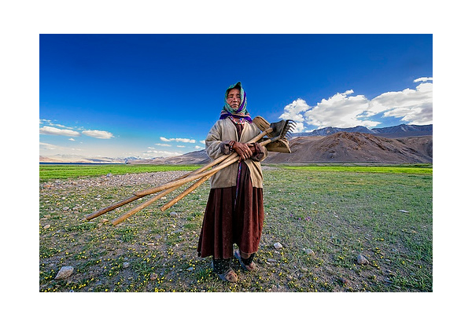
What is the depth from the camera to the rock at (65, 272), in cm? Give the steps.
Edges: (54, 279), (73, 267)
Physical size parallel to the image plane: about 28.3 cm
Apparent size = sqrt((73 - 54)^2 + (279 - 267)^2) = 22 px
Focal length: about 180 px
Distance from the camera = focal length * physical size / apparent size = 180 * 28.3 / 22 = 231.5 cm
